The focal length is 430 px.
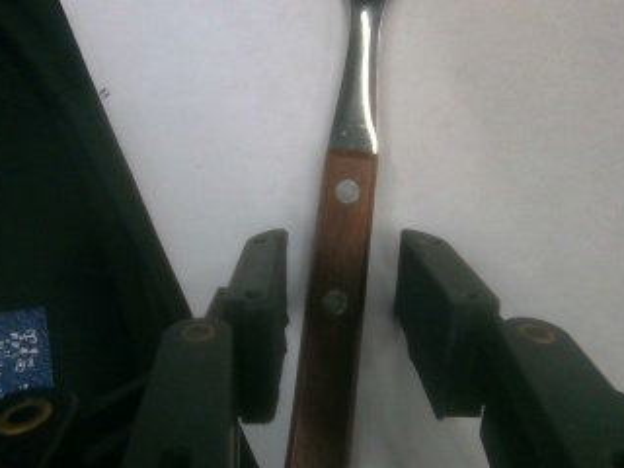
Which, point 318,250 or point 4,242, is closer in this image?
point 318,250

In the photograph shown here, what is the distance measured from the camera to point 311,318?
90mm

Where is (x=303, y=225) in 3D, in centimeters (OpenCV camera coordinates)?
(-0.2, -0.2, 11.3)

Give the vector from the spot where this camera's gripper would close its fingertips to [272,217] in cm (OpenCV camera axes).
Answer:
(-1.8, -1.1, 0.1)

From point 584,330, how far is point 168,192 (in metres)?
0.114

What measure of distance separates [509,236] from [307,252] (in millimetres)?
52

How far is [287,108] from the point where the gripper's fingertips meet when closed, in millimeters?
43

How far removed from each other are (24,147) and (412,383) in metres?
0.127

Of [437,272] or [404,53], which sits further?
[404,53]

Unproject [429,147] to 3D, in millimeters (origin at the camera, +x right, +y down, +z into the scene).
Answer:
(31, -23, 111)

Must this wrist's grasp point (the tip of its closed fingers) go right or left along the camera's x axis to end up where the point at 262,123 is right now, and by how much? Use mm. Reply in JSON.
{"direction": "left", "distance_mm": 21}

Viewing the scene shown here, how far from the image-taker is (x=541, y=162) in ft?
0.355

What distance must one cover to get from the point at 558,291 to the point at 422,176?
1.75 inches

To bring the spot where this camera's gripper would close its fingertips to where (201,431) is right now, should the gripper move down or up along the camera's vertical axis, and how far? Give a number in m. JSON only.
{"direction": "down", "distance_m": 0.016}

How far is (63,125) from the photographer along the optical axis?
0.121 meters

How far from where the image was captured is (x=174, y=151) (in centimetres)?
11.7

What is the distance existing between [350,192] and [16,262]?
99 millimetres

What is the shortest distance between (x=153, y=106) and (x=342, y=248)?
0.228 feet

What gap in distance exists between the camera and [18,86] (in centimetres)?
12.3

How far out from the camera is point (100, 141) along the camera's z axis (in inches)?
4.68

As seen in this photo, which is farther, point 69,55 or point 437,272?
point 69,55

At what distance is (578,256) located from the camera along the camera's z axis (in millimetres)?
107

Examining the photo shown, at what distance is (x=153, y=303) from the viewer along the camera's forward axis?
0.382 feet

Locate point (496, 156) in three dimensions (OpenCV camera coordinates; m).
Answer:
(0.047, -0.020, 0.109)

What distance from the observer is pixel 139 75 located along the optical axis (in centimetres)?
11.8
